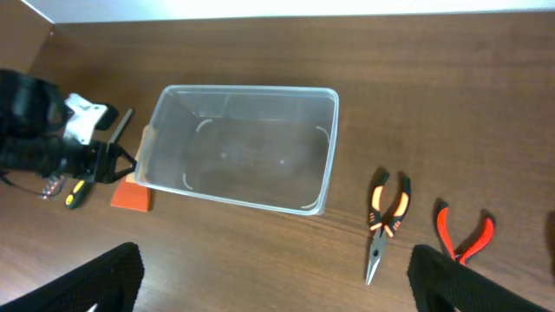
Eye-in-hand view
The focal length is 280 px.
| distance camera to the surface at (34, 204) | 65.6 cm |
| the surface at (108, 26) z-depth | 80.4 cm |
| depth offset the surface at (366, 19) relative to the surface at (543, 122) | 14.7 cm |
| lens-to-surface at (280, 255) distance | 45.3 cm |
